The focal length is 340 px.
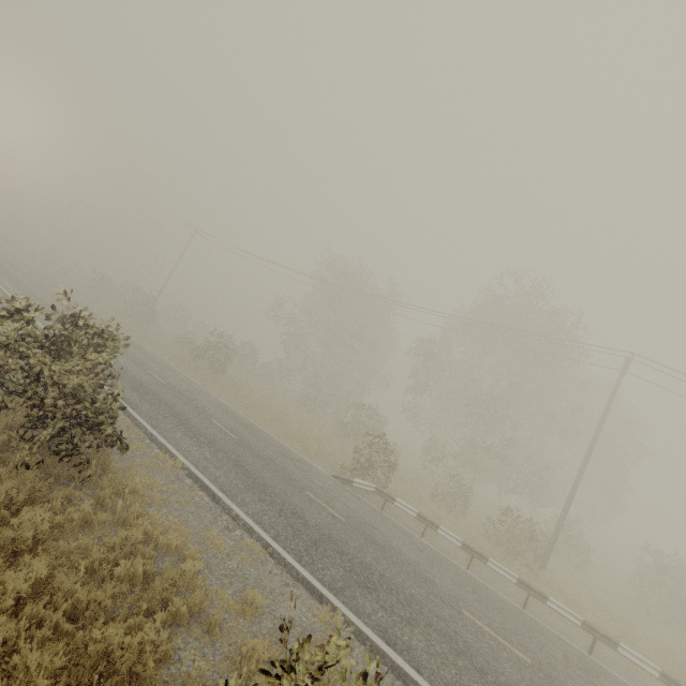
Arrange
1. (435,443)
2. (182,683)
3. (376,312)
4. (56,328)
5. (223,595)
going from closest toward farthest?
(182,683) → (223,595) → (56,328) → (435,443) → (376,312)

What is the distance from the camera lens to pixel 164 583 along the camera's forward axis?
5.65 metres

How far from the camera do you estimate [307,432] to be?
22.7 m

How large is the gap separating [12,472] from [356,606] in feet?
25.3

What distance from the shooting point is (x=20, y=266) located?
34656 mm

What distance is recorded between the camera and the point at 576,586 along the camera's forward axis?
707 inches

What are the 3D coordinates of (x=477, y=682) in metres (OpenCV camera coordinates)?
(2.77, 6.97, 7.05)

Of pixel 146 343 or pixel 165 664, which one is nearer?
pixel 165 664

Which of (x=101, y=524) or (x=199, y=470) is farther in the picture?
(x=199, y=470)

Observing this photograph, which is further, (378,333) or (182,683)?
(378,333)

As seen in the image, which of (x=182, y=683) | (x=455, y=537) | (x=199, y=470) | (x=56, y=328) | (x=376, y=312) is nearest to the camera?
(x=182, y=683)

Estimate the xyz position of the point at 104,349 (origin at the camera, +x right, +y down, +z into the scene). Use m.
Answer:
(-5.59, 0.16, 8.04)

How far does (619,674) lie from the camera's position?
1074 centimetres

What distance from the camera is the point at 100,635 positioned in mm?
4562

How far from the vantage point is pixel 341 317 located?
32.1 metres

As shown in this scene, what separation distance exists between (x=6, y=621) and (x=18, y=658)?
50.0 inches

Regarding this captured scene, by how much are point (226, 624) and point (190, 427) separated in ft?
28.3

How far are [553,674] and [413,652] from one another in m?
4.44

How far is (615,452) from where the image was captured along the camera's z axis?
32.1 meters

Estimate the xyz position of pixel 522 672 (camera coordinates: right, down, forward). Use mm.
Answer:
(4188, 7688, 8000)

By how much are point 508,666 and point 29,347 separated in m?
12.5

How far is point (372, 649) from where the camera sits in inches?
268
